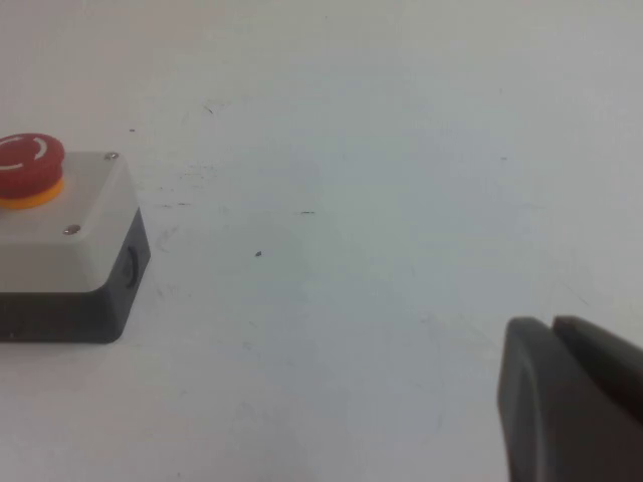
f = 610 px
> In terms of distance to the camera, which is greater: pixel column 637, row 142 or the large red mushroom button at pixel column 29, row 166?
Pixel column 637, row 142.
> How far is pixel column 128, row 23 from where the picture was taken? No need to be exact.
61 centimetres.
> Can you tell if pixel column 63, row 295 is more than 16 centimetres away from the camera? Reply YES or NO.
YES.
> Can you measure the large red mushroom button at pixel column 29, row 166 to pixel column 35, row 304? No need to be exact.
6 centimetres.
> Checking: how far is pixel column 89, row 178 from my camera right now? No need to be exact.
28 centimetres.
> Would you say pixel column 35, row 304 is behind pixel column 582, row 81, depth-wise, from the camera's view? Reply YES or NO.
NO.
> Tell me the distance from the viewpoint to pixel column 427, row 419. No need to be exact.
25 centimetres.
